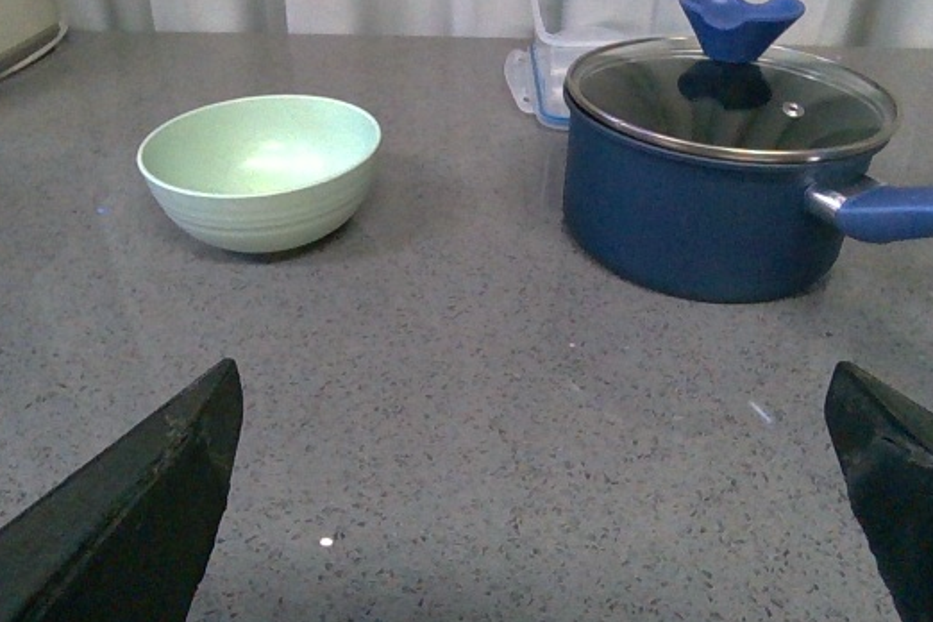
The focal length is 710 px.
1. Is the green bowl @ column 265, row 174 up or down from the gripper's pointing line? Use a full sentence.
To aim directly at the green bowl @ column 265, row 174, the end effector must shift, in its own frame, down.
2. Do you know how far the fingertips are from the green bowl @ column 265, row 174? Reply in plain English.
Straight-line range from the fingertips to the green bowl @ column 265, row 174: 390 millimeters.
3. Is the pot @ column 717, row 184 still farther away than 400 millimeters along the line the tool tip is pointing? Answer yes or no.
no
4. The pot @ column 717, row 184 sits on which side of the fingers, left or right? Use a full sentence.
Measured against the claw, the pot @ column 717, row 184 lies right.
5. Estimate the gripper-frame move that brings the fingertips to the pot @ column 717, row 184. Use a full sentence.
The TCP reaches the pot @ column 717, row 184 after a tool-frame translation of 109 millimeters to the right, 80 millimeters down and 215 millimeters forward.
